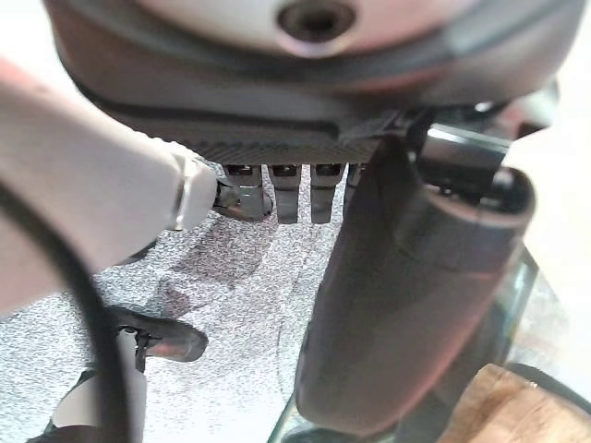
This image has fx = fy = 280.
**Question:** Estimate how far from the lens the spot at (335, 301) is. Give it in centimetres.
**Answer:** approx. 7.0 centimetres

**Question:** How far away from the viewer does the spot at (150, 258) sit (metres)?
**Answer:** approx. 0.517 metres

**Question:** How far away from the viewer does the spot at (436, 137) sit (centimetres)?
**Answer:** approx. 5.2 centimetres

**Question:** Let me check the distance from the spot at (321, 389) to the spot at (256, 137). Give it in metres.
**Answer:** approx. 0.075 metres

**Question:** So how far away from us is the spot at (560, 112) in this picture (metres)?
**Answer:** approx. 0.250 metres

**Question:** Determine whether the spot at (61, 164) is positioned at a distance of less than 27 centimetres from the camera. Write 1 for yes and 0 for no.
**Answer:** 1

